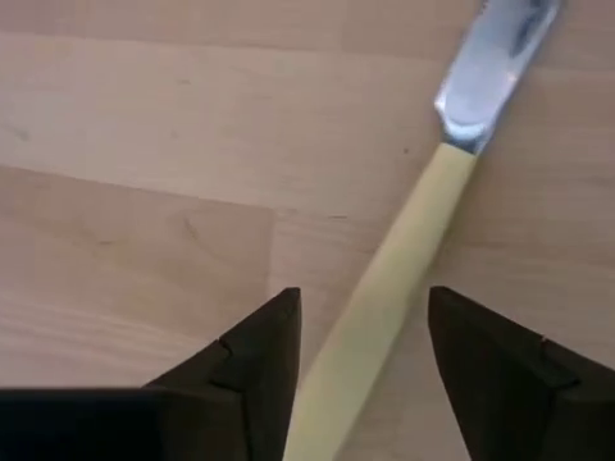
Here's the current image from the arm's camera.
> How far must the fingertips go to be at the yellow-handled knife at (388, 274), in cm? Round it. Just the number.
1
